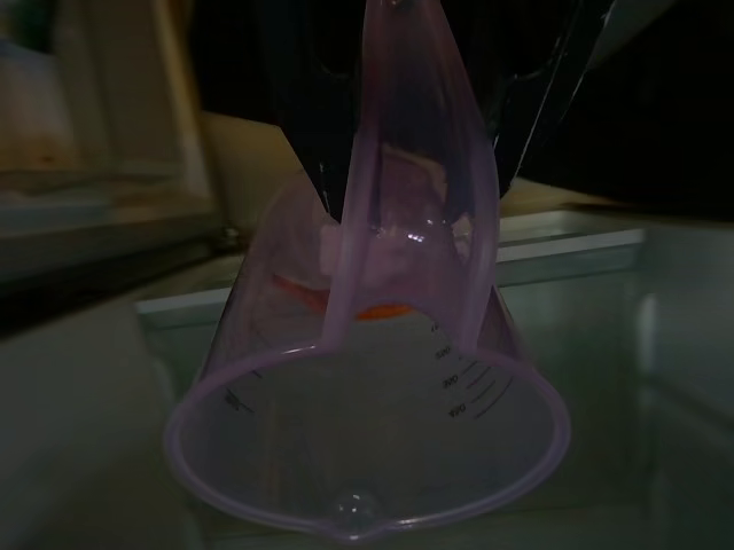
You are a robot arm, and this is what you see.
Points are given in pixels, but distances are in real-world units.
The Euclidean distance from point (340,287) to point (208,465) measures 2.2 inches.
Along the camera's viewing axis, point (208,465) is 3.8 inches out.
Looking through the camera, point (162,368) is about 16.4 inches away.
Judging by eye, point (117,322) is 15.0 inches from the camera.
